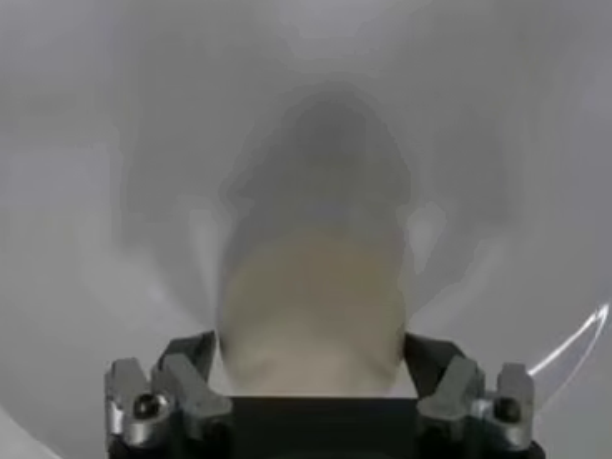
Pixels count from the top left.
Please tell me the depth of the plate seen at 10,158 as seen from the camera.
8.7 inches
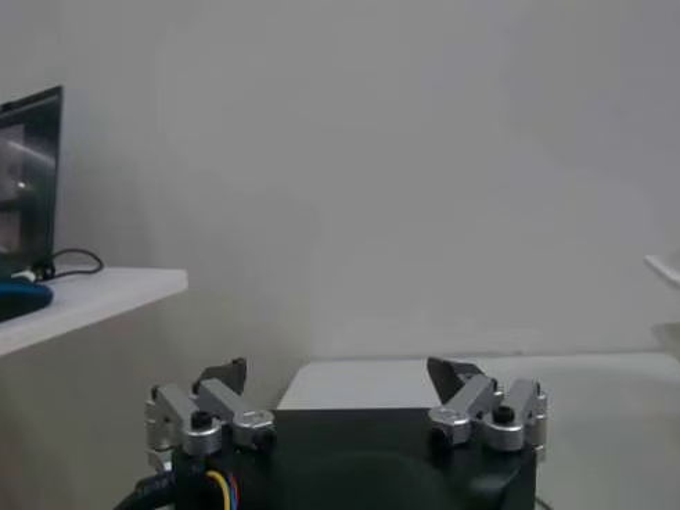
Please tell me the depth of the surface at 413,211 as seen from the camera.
26.4 inches
